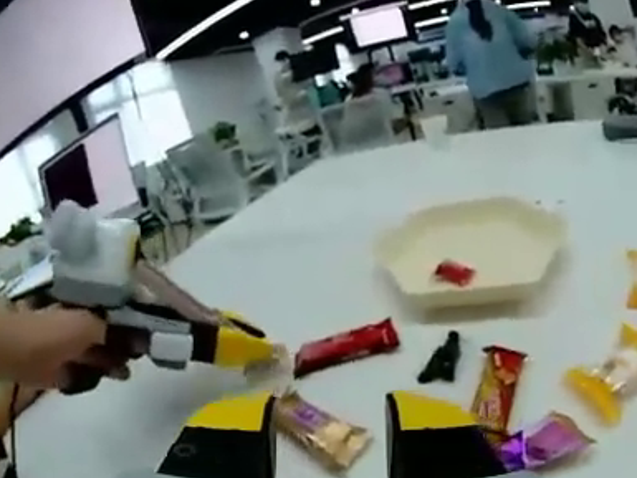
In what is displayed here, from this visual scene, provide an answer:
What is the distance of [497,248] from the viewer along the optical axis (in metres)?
0.339

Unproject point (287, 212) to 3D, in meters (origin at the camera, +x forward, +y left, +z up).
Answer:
(0.666, 0.060, 0.050)

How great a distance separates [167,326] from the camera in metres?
0.244

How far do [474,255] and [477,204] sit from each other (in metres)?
0.097

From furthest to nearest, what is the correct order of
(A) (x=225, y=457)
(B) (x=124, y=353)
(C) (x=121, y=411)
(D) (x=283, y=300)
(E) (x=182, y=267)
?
(E) (x=182, y=267) > (D) (x=283, y=300) > (C) (x=121, y=411) > (B) (x=124, y=353) > (A) (x=225, y=457)

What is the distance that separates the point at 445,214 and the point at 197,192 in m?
1.845

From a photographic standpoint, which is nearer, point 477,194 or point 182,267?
point 477,194

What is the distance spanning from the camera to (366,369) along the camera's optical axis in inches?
10.18

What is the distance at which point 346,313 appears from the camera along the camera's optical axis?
1.091 feet

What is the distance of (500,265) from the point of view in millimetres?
312

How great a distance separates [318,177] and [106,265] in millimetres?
660

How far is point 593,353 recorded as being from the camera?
184 millimetres

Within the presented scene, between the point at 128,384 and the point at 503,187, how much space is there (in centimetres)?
56.7

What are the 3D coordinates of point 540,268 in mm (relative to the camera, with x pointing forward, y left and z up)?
(280, -206, -29)

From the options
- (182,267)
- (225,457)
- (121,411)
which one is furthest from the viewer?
(182,267)

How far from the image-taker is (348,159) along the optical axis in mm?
920

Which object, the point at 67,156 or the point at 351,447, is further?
the point at 67,156

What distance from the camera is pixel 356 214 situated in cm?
55.4

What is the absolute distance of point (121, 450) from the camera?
0.756ft

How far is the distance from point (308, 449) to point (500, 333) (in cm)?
16.8

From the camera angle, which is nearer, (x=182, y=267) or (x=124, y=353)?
(x=124, y=353)

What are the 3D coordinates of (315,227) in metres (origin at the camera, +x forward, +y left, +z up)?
(0.556, 0.005, 0.018)

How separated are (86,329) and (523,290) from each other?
1.132ft
